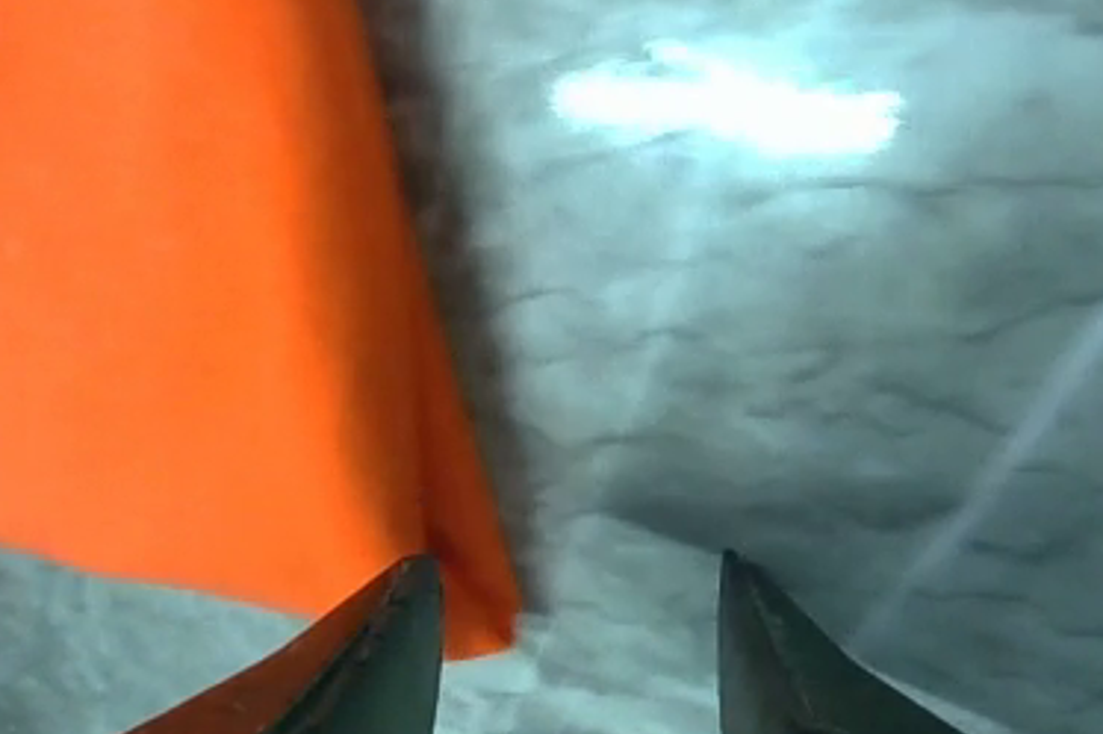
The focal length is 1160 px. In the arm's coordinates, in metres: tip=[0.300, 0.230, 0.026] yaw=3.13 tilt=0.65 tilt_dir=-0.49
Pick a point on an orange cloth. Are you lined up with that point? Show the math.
Orange cloth: pixel (25, 196)
Spot straight below the gripper: (630, 534)
Gap right in the image ≈ -0.098 m
Gap up in the image ≈ 0.033 m
Image right, in the arm's axes = (cos(yaw), sin(yaw)) = (cos(3.13), sin(3.13)) = (-1.000, 0.012)
Image up, in the arm's axes = (-sin(yaw), cos(yaw)) = (-0.012, -1.000)
Move = gap right × image right + gap up × image up = -0.098 × (-1.000, 0.012) + 0.033 × (-0.012, -1.000) = (0.098, -0.034) m
New position = tip + move = (0.300, 0.230) + (0.098, -0.034) = (0.398, 0.196) m
Distance to move = √(0.098² + (-0.034)²) = 0.104 m
Lined up (within 0.02 m)? 0.104 ≥ 0.02, so no
